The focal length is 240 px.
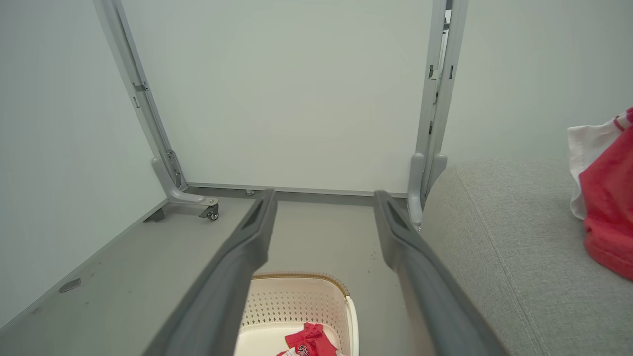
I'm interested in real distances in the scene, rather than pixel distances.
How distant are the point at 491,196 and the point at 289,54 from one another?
2.127 feet

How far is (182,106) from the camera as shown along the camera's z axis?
0.90 metres

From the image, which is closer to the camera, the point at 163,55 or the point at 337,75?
the point at 337,75

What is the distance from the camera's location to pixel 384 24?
2.138ft

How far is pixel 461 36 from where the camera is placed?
0.62m

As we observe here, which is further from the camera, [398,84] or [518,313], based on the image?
[398,84]

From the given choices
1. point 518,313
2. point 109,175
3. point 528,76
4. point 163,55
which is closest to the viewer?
point 518,313

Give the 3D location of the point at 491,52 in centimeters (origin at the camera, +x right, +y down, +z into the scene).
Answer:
(46.5, -32.9, 62.2)

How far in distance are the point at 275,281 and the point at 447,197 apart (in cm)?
38.9

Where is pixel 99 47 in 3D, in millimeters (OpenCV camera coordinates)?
(-628, -379, 677)

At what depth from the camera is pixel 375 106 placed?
0.76m

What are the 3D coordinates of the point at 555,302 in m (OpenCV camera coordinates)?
(0.236, 0.123, 0.226)

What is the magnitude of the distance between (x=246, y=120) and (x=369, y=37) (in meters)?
0.48

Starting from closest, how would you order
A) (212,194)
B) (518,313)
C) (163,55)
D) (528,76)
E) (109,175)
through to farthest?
(518,313), (528,76), (109,175), (163,55), (212,194)

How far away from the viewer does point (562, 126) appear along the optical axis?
658 mm

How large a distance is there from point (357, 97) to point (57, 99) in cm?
81.3

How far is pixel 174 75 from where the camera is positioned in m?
0.85

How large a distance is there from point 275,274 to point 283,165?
48.9cm

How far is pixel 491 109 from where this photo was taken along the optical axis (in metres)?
0.68

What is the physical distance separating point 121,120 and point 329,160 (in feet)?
2.28

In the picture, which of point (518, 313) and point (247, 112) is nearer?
point (518, 313)

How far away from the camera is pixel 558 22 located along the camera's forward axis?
557mm

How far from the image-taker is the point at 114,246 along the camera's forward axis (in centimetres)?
86.3
